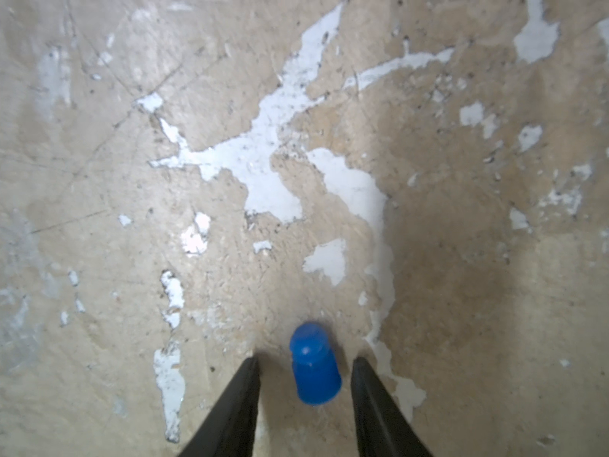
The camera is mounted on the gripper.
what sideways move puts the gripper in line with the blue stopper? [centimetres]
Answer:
right by 0.4 cm
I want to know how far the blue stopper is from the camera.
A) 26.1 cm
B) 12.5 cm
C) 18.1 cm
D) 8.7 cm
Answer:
D
